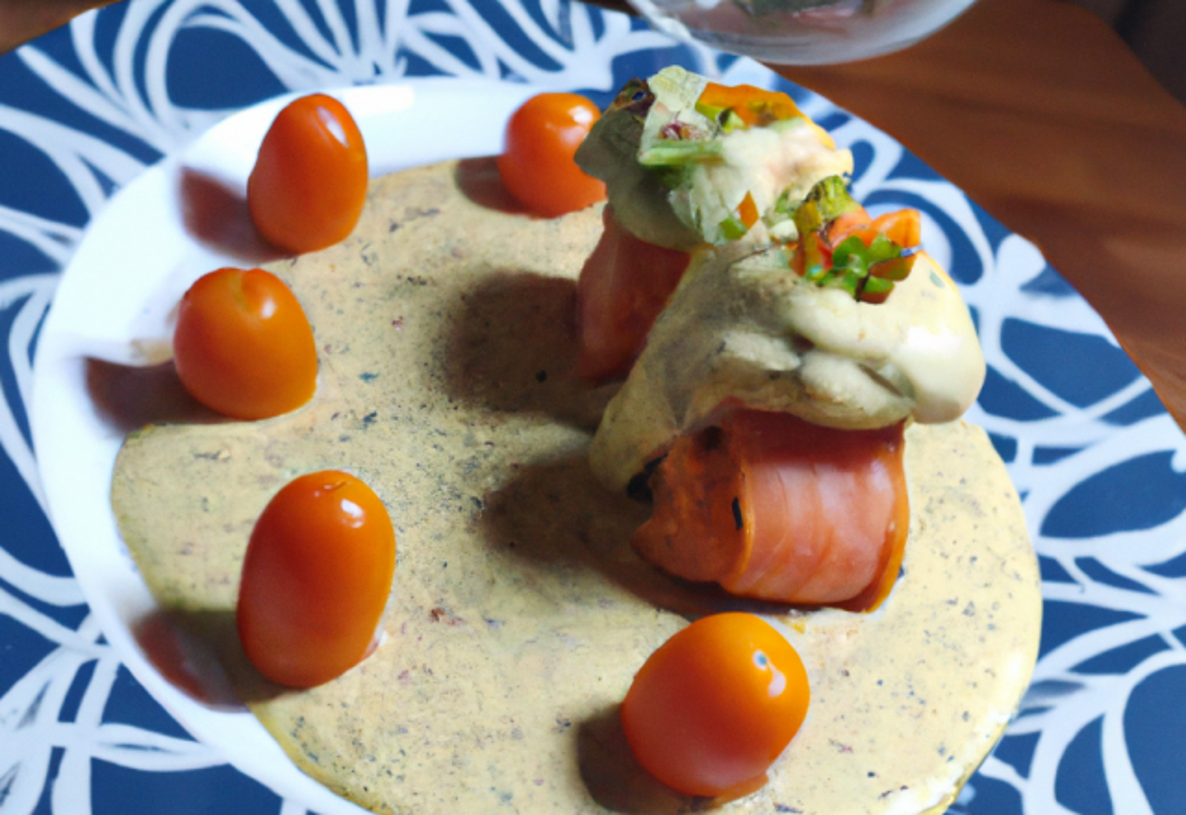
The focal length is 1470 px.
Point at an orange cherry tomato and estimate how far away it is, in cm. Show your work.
Pixel: (315, 578)
Edge pixels: (288, 684), (343, 473)
Size in the image = √((343 − 288)² + (684 − 473)²) = 218 px
True size ≈ 3.2 cm
Distance = focal length × true size ÷ size in the image = 1470 × 3.2 ÷ 218 = 21.6 cm
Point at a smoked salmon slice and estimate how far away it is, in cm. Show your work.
Pixel: (781, 510)
Edge pixels: (655, 502), (907, 517)
Size in the image = √((907 − 655)² + (517 − 502)²) = 252 px
True size ≈ 4.2 cm
Distance = focal length × true size ÷ size in the image = 1470 × 4.2 ÷ 252 = 24.5 cm
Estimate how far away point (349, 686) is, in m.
0.23
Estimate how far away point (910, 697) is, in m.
0.24
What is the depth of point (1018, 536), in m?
0.27
